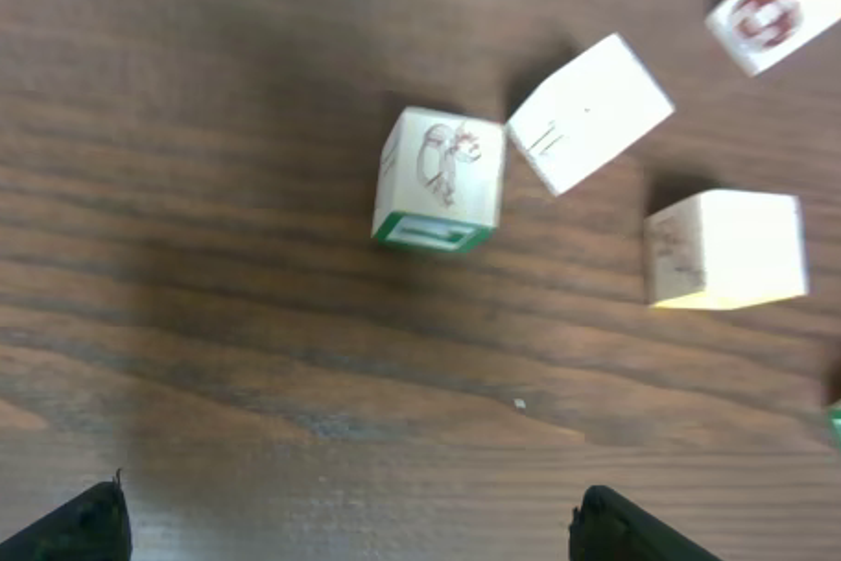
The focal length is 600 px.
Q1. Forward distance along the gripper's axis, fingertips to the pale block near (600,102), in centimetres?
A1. Approx. 11.5 centimetres

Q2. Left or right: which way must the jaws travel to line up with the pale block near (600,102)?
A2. Right

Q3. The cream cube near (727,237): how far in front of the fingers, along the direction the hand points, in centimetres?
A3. Approx. 9.8 centimetres

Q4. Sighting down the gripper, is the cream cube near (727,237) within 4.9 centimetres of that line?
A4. No

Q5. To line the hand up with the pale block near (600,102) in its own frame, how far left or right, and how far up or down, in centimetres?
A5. Right by 7.4 centimetres, then up by 4.8 centimetres

